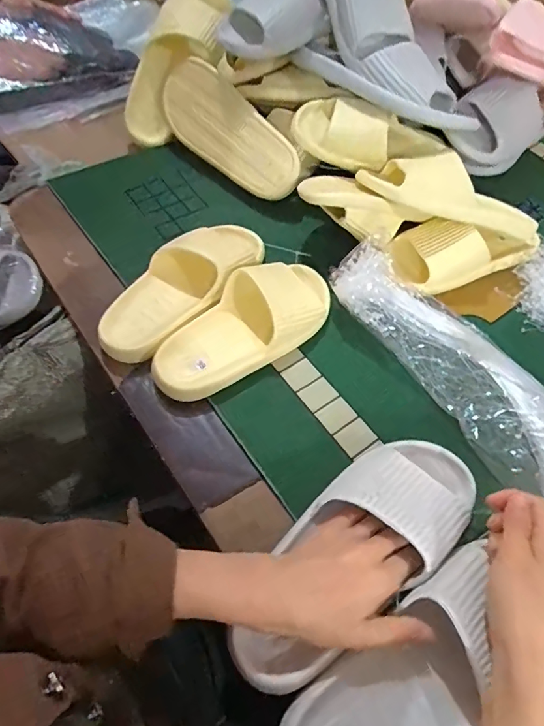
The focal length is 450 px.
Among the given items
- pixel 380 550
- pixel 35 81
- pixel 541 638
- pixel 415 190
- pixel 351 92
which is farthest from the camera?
pixel 35 81

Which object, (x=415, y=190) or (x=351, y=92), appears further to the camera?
(x=351, y=92)

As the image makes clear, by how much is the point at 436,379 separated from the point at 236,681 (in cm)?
37.5

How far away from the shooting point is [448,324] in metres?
0.535

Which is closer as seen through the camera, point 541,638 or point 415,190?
point 541,638

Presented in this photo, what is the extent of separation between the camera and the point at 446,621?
353 mm

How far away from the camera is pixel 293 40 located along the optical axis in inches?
25.93

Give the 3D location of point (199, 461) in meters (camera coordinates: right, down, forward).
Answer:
(-0.073, 0.099, 0.449)

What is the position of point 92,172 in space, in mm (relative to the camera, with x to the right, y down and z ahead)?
(-280, -298, 703)

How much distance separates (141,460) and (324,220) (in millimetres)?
448

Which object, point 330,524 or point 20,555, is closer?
point 20,555

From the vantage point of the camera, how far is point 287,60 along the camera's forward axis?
696 mm

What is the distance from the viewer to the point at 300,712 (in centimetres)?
33.1

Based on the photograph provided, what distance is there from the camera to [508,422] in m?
0.471

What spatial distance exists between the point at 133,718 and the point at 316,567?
19.0 cm

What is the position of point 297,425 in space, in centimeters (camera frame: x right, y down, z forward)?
(2.8, 6.7, 48.6)

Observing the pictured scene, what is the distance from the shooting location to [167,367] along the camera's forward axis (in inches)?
18.77

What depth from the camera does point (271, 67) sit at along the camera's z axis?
70.7 cm

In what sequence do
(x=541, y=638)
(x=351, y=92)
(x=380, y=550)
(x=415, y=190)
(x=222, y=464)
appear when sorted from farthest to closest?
(x=351, y=92) → (x=415, y=190) → (x=222, y=464) → (x=380, y=550) → (x=541, y=638)

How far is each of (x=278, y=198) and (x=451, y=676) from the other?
1.930 feet

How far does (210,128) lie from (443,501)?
0.659 m

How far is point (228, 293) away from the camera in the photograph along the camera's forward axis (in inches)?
20.67

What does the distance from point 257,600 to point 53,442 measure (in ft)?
1.261
